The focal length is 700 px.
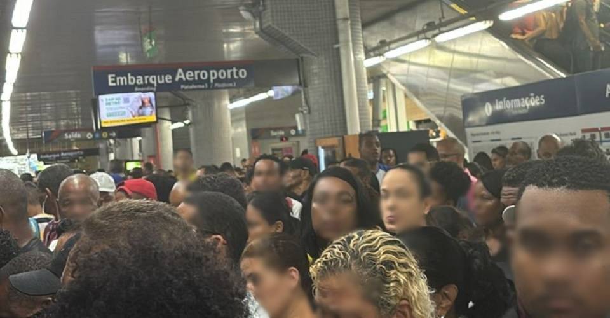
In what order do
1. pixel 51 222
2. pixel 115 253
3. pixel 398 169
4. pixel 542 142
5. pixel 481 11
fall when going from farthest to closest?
1. pixel 481 11
2. pixel 542 142
3. pixel 51 222
4. pixel 398 169
5. pixel 115 253

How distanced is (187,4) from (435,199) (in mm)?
8368

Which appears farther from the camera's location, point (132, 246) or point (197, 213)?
point (197, 213)

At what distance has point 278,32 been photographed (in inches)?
396

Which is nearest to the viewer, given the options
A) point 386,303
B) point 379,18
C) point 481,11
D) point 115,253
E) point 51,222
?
point 115,253

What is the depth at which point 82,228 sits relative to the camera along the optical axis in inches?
69.0

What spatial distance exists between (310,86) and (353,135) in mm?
1590

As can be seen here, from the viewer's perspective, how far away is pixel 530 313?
108cm

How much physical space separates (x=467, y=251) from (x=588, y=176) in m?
1.22

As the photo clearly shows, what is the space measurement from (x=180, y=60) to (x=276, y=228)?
13.4 meters

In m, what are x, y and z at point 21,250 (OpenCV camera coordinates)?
(-1.21, 0.39, 2.99)

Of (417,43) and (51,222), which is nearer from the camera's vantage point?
(51,222)

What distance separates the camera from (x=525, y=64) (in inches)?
464

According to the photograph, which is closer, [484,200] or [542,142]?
[484,200]

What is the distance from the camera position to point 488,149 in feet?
30.4

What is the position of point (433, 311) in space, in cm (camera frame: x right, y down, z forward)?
(34, 41, 187)

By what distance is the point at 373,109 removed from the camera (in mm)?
19562

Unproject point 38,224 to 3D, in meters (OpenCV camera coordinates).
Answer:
(-1.77, 0.44, 4.64)

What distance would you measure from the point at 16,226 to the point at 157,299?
288cm

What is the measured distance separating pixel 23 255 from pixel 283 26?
7.94m

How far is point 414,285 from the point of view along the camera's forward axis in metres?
1.78

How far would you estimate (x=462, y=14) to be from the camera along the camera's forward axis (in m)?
11.3

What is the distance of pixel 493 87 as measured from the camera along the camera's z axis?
1285cm
